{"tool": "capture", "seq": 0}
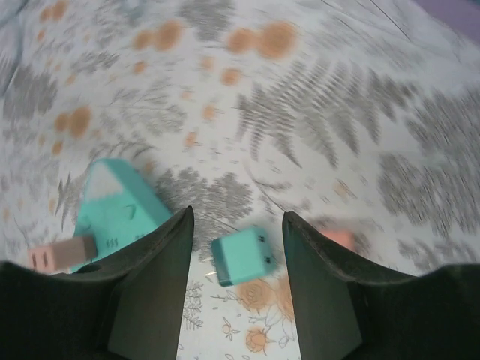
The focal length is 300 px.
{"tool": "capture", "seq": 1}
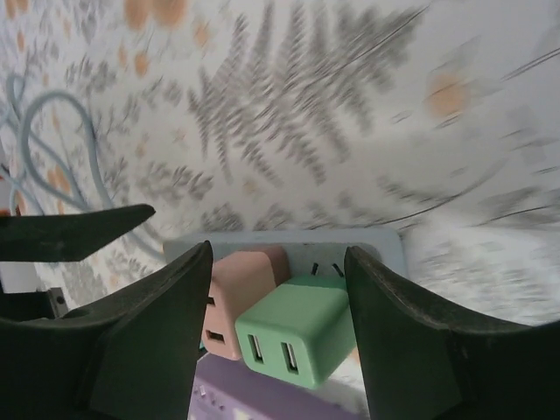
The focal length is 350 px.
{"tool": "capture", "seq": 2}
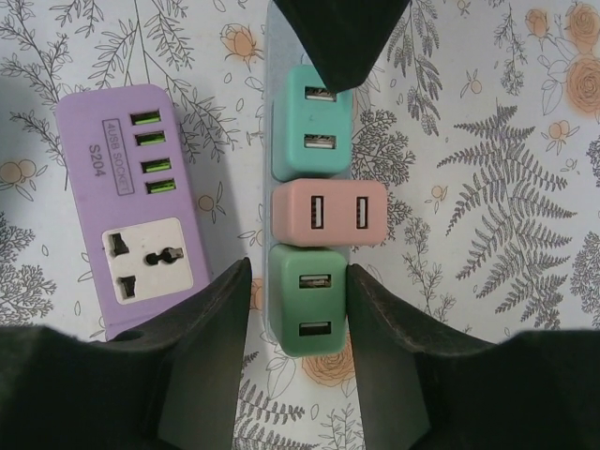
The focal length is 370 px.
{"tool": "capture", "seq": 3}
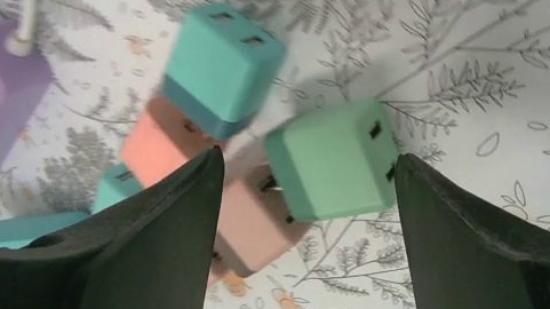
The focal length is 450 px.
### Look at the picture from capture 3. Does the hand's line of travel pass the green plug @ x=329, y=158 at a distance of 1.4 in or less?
yes

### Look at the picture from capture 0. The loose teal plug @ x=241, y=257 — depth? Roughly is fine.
The distance between the lens and the loose teal plug @ x=241, y=257 is 9 in.

